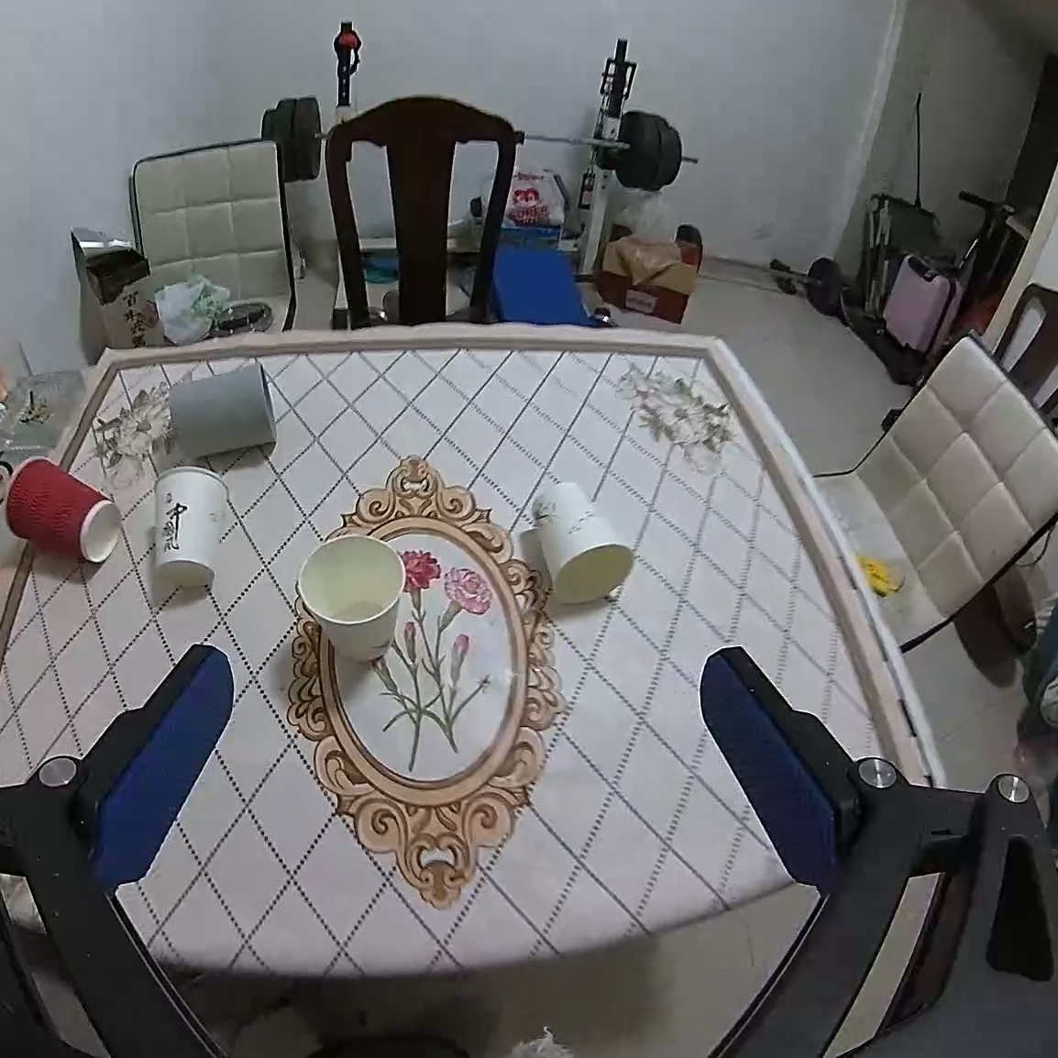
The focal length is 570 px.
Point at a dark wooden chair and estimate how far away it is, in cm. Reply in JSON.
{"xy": [420, 215], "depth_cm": 118.1}
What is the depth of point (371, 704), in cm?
41.1
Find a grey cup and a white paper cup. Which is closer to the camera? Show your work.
Grey cup: pixel (223, 414), depth ≈ 52.3 cm
White paper cup: pixel (356, 596), depth ≈ 39.4 cm
Depths: 39.4 < 52.3
Closer to the camera: white paper cup
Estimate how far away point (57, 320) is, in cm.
88.6
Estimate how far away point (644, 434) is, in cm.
63.1
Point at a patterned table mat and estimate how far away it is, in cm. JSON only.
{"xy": [635, 692], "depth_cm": 42.8}
